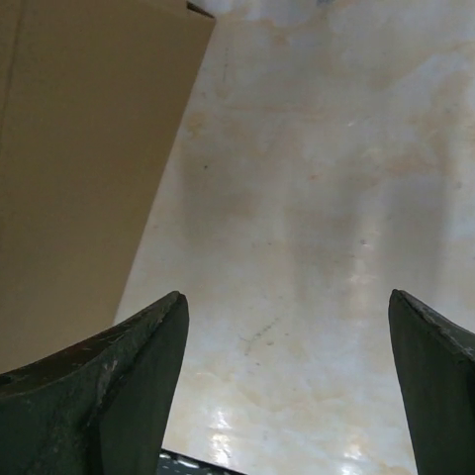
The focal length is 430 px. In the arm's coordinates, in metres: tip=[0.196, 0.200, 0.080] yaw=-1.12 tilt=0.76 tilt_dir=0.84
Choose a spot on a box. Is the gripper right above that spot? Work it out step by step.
Box: at (39, 86)
Going straight down, the gripper lands at: (337, 259)
Gap right in the picture ≈ -0.074 m
Gap up in the picture ≈ 0.070 m
Picture right, in the arm's axes = (cos(yaw), sin(yaw)) = (cos(-1.12), sin(-1.12)) = (0.436, -0.900)
Picture up, in the arm's axes = (-sin(yaw), cos(yaw)) = (0.900, 0.436)
Move = gap right · picture right + gap up · picture up = -0.074 · (0.436, -0.900) + 0.070 · (0.900, 0.436) = (0.031, 0.097) m
New position = tip + move = (0.196, 0.200) + (0.031, 0.097) = (0.227, 0.297) m
Distance to move = √(0.031² + 0.097²) = 0.102 m
Lined up (within 0.02 m)? 0.102 ≥ 0.02, so no
